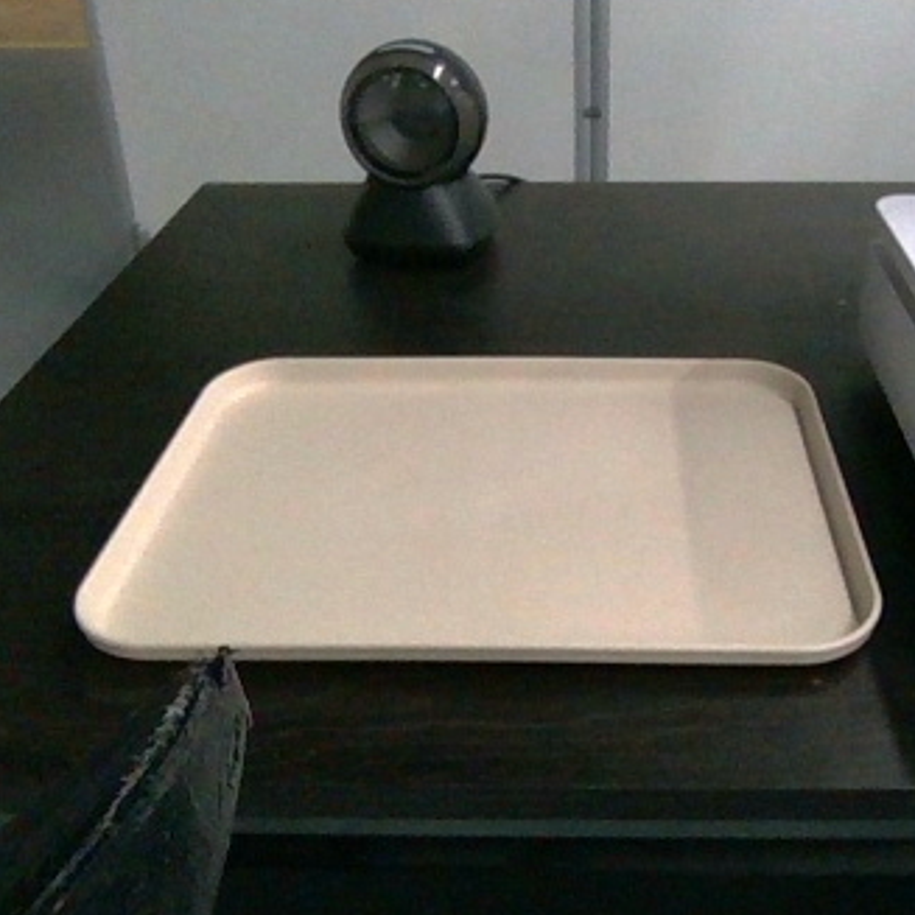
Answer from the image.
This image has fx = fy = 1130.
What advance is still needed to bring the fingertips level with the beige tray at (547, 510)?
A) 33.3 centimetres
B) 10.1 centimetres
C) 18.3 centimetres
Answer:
A)
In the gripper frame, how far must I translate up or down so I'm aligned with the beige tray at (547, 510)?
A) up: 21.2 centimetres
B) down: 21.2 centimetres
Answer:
B)
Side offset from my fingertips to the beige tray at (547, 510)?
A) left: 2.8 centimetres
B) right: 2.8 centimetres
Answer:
A)
